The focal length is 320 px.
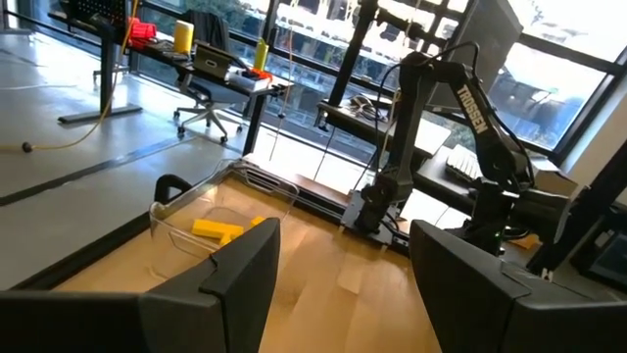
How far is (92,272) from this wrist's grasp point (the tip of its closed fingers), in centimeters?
48.9

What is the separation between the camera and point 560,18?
2.88 metres

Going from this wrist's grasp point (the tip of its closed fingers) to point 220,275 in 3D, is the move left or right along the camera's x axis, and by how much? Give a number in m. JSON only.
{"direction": "left", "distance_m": 0.030}

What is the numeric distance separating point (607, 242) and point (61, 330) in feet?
13.01

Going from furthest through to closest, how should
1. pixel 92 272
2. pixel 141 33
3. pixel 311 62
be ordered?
pixel 311 62, pixel 141 33, pixel 92 272

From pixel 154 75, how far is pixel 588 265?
16.546 feet

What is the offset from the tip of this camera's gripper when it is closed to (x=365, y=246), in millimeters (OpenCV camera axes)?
(105, 137, 630)

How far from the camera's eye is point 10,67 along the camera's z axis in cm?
312.2

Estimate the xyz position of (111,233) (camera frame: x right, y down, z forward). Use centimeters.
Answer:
(-32.9, 8.7, 50.2)

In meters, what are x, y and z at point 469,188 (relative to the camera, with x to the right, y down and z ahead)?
(0.540, 0.033, 1.111)

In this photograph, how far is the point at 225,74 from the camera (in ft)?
6.67

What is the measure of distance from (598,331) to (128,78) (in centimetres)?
464.8

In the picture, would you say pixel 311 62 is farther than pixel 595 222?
Yes

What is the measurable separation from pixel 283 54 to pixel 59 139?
2.22 metres

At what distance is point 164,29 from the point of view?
362.3 centimetres

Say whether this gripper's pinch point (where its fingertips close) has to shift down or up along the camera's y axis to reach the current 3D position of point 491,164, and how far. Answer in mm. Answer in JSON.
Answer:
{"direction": "up", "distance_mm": 45}

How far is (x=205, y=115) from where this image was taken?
10.400 ft

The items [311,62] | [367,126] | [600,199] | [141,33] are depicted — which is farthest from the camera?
[311,62]

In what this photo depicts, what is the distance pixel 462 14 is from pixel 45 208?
6.969 ft

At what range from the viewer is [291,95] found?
3.59 meters

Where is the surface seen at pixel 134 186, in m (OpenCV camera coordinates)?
(-1.211, 0.049, 2.096)

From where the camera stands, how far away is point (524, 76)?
10.310 feet

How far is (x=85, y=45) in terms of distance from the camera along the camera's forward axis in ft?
11.95

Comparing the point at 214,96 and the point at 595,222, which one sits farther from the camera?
the point at 214,96

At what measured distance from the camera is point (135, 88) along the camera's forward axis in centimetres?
364.6

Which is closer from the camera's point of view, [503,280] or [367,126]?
[503,280]

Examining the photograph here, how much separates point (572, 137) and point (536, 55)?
903mm
